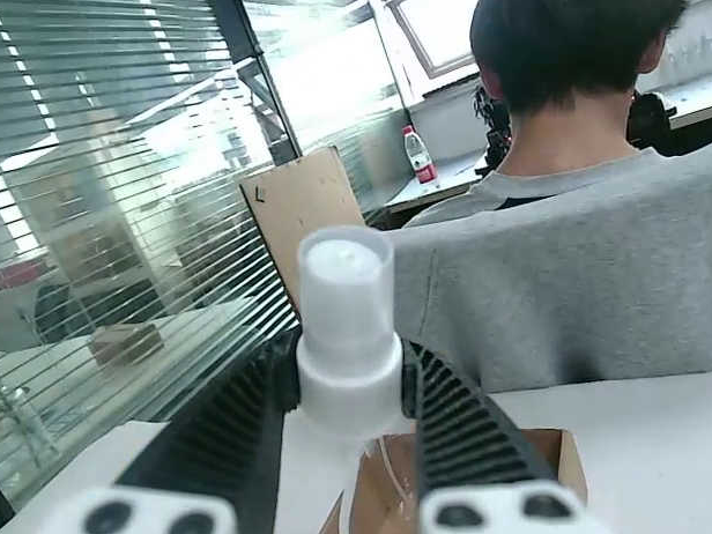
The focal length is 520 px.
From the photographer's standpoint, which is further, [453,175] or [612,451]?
[453,175]

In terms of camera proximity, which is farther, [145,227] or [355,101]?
[355,101]

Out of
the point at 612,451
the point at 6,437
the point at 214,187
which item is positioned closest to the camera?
the point at 612,451

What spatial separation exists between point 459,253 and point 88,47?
800 millimetres

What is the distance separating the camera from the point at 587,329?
0.470 metres

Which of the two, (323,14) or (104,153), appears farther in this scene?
(323,14)

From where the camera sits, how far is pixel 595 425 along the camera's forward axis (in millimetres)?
427

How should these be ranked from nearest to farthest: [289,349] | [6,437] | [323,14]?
[289,349] < [6,437] < [323,14]

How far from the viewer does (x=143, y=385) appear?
2.871 ft

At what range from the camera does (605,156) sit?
19.41 inches

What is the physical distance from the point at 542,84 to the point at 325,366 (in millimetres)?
454

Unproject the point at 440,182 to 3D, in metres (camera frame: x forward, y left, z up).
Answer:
(1.674, -0.274, 0.274)

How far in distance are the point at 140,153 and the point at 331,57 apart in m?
0.848

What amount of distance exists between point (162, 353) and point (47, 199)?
1.002 ft

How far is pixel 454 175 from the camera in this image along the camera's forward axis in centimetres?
169.6

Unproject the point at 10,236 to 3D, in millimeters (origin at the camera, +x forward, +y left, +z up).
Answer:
(738, 481, 43)

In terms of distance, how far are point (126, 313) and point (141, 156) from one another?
0.289 m

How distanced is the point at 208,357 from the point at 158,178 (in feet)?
1.138

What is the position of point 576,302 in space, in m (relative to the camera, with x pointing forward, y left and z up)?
(0.460, -0.195, -0.031)

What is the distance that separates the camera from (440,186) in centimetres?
161.4

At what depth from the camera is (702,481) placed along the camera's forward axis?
342 millimetres

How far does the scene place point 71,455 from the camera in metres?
0.752

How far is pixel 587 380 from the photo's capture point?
487mm
